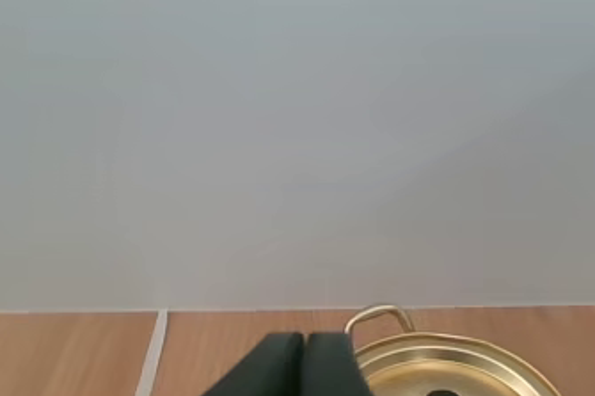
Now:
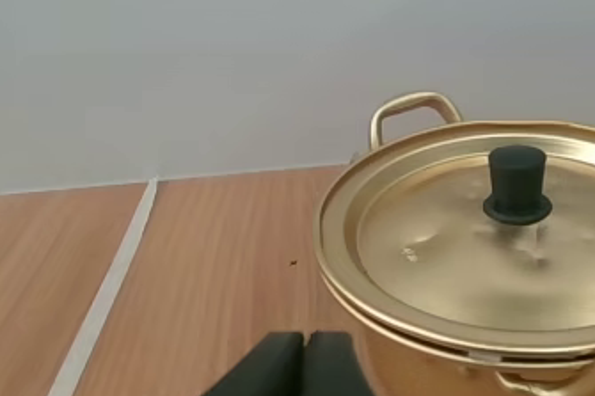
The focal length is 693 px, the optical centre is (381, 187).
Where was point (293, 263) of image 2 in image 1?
out of view
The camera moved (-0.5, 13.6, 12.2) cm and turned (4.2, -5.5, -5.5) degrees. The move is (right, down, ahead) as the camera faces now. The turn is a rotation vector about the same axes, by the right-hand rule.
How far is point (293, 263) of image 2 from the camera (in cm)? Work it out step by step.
Same point in image 1: out of view, so can't triangulate
Depth ≈ 40.1 cm
